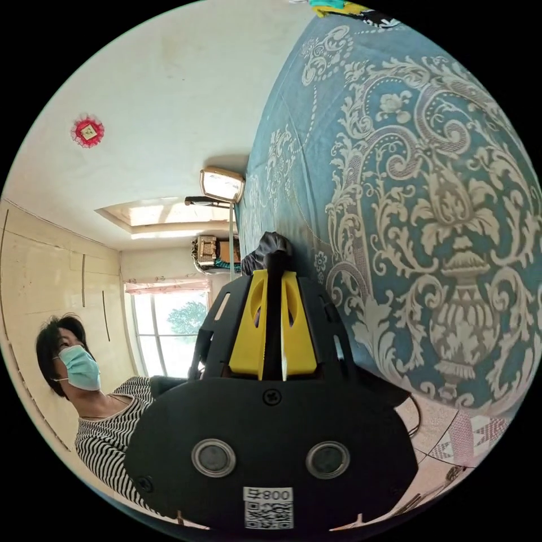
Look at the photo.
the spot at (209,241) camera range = 10 ft
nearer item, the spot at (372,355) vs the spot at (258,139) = the spot at (372,355)
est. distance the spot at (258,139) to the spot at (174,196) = 5 ft
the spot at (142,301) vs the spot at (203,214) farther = the spot at (142,301)
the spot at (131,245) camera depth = 10 ft
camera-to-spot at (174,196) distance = 5 ft
